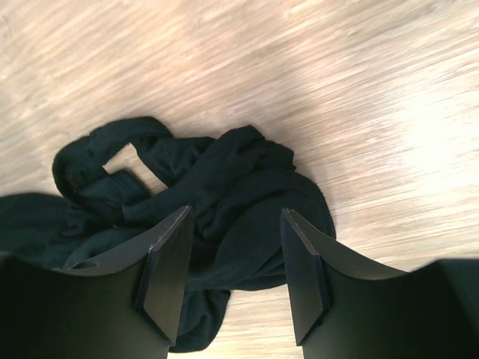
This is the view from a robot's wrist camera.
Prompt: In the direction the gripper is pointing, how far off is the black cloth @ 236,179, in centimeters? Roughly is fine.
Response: Approximately 5 centimeters.

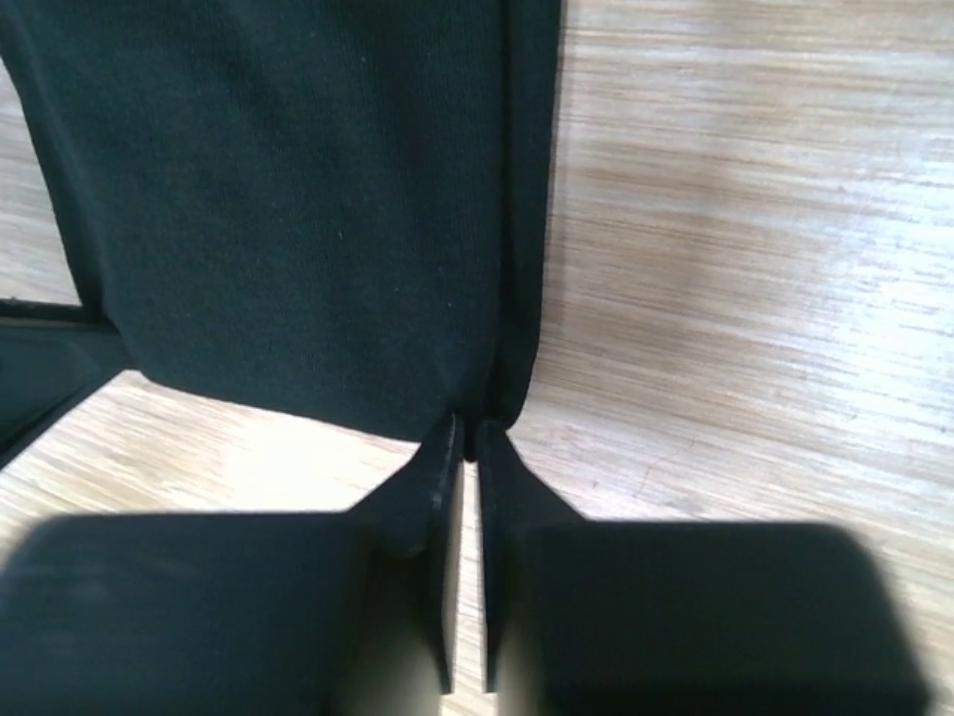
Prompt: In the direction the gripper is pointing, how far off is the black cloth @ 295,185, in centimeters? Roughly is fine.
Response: Approximately 5 centimeters.

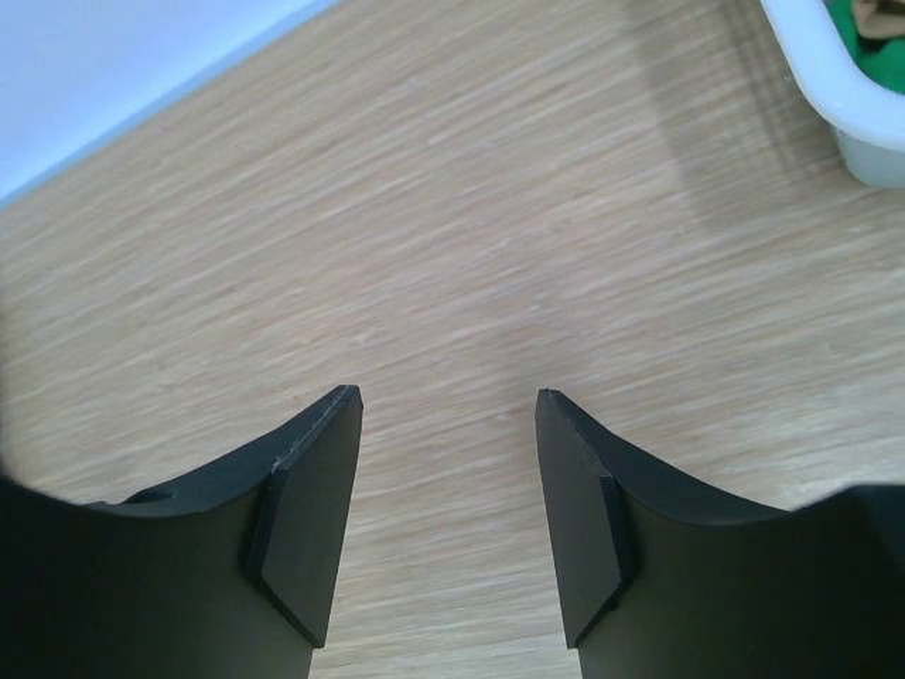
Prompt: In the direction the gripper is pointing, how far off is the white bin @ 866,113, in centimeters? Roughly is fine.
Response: Approximately 6 centimeters.

